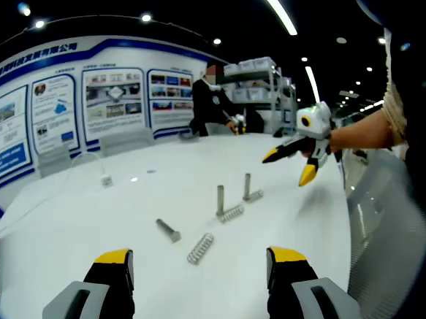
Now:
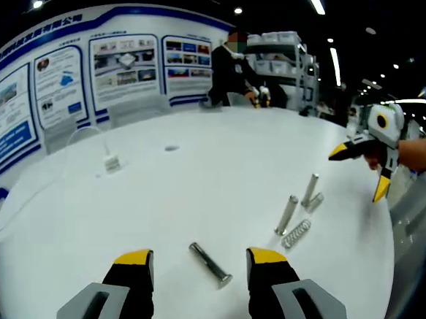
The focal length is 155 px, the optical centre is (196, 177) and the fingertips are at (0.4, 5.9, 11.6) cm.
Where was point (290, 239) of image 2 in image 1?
[226, 217]
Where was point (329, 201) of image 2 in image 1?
[270, 195]
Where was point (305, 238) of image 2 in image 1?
[241, 217]
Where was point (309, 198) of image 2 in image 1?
[248, 193]
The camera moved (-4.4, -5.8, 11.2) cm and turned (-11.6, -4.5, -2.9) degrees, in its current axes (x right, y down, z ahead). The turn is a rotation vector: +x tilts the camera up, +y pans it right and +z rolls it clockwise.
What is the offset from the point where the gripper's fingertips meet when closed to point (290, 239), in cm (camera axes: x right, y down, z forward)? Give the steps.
Match in image 1: (226, 217)
Lens distortion: too large to triangulate
Depth by eye ≈ 15.9 cm
Right of the camera ≈ 11.8 cm
Down from the camera ≈ 7.9 cm
From the fingertips = (right, down, depth) − fingertips = (11.8, 7.9, 15.9) − (0.4, 5.9, 11.6) = (11.4, 2.0, 4.3) cm
Between the fingers? no
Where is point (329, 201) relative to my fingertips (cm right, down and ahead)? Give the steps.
Match in image 1: (270, 195)
Lens distortion: too large to triangulate
Depth by eye ≈ 20.6 cm
Right of the camera ≈ 24.3 cm
Down from the camera ≈ 4.3 cm
From the fingertips = (right, down, depth) − fingertips = (24.3, 4.3, 20.6) − (0.4, 5.9, 11.6) = (23.9, -1.6, 9.0) cm
Between the fingers? no
